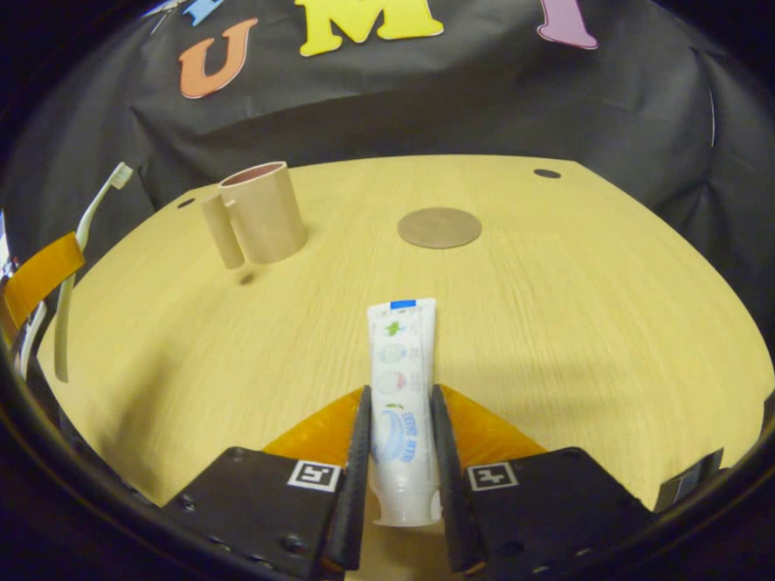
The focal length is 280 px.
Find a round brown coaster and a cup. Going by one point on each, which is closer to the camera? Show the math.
Round brown coaster: pixel (440, 227), depth: about 30.2 cm
Cup: pixel (261, 212), depth: about 23.7 cm
Compare the depths: 23.7 < 30.2
Answer: cup
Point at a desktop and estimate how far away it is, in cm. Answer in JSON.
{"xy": [589, 318], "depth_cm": 18.3}
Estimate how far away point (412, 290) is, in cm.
22.5
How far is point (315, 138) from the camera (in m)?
0.59
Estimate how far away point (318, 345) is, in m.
0.19
